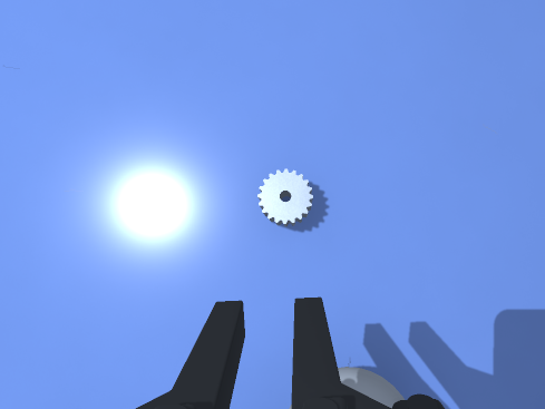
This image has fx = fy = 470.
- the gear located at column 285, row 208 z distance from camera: 0.22 m.
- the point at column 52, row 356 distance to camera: 0.24 m.
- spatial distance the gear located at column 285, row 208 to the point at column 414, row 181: 0.07 m.
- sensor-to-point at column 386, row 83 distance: 0.25 m.
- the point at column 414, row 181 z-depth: 0.24 m.
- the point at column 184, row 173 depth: 0.25 m.
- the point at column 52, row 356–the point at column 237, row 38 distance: 0.18 m.
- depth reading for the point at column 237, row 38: 0.25 m.
